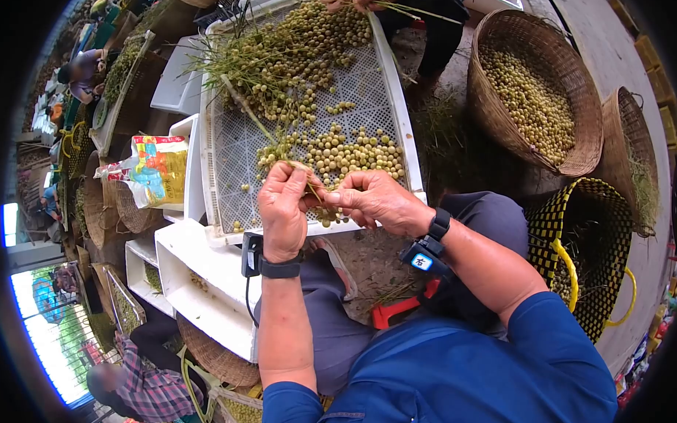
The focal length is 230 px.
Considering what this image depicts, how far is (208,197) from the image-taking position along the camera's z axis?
0.57m

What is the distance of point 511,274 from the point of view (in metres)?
0.25

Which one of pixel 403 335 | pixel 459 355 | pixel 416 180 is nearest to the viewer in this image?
pixel 459 355

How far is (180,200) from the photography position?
2.428 ft

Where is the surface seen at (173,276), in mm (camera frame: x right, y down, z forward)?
(-636, 251, 667)

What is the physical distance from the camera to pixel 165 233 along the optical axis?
548 mm

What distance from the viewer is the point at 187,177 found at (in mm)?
703

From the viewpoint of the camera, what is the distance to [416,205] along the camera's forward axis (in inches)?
11.45

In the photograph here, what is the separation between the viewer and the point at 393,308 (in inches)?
30.86

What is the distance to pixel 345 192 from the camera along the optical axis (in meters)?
0.31

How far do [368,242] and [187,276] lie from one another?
73.6 centimetres

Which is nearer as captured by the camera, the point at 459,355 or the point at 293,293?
the point at 459,355

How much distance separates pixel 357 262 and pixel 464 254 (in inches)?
24.25

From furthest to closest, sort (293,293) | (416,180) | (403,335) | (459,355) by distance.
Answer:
(416,180) > (403,335) > (293,293) > (459,355)

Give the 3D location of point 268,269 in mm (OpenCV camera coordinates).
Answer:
(-95, 80, 291)

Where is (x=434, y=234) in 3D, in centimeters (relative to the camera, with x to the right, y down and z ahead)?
(13.0, 3.1, 28.4)

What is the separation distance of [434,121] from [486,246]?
0.53m

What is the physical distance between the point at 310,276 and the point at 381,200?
40.4 cm

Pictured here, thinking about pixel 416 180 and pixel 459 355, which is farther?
pixel 416 180

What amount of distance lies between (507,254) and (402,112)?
0.38m

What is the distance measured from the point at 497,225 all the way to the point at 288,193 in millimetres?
329

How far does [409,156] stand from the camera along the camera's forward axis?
473 millimetres
